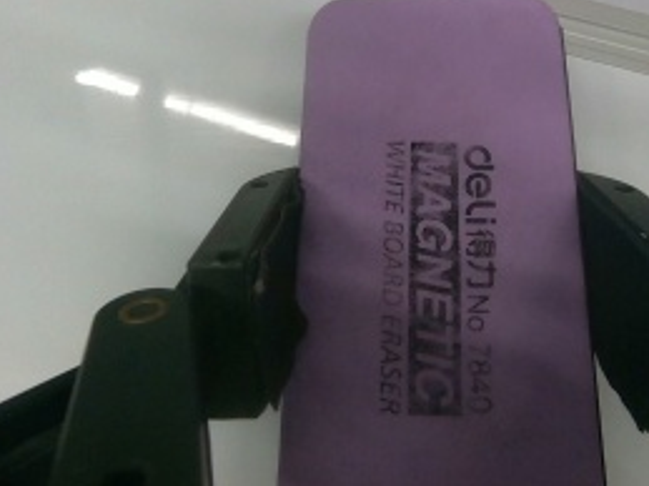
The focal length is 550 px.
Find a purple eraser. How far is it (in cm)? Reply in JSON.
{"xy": [442, 389], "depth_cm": 8.0}
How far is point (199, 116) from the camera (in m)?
0.135
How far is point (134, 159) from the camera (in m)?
0.131
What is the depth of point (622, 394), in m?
0.077
